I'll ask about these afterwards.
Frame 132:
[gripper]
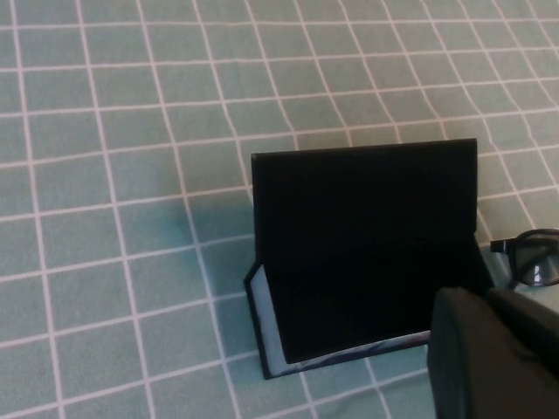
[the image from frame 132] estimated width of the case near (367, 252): 6.2 inches.
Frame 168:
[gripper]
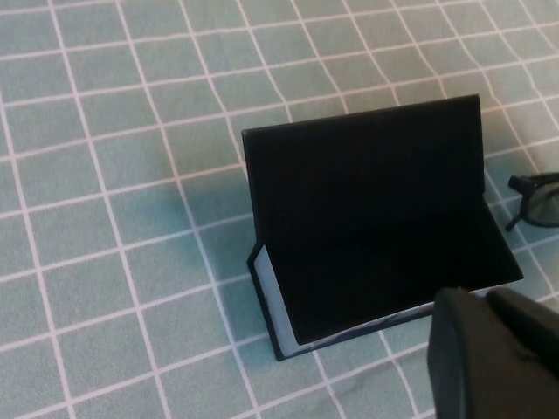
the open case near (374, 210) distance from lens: 12.9 inches.
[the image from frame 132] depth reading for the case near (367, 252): 13.6 inches.
